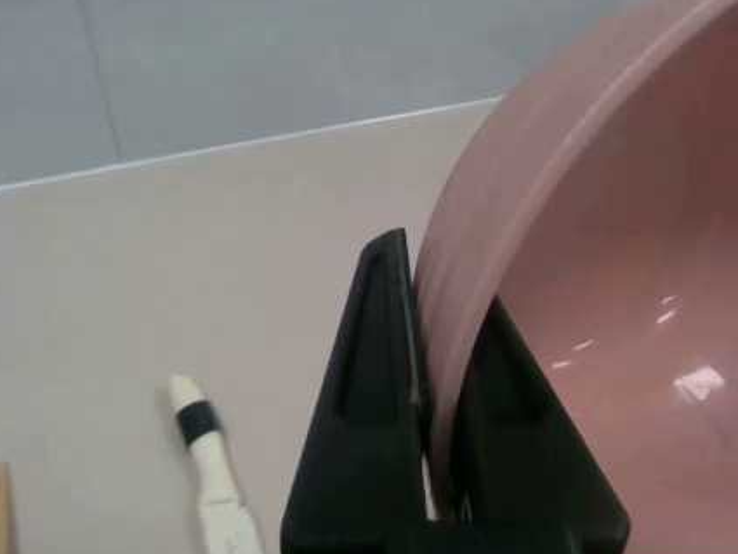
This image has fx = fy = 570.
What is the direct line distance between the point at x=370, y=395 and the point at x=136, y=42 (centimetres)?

57.0 cm

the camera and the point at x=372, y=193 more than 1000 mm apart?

nope

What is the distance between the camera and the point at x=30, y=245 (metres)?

0.503 m

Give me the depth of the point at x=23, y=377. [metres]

0.389 m

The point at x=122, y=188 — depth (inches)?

23.1 in

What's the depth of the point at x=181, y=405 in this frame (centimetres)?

36.6 cm

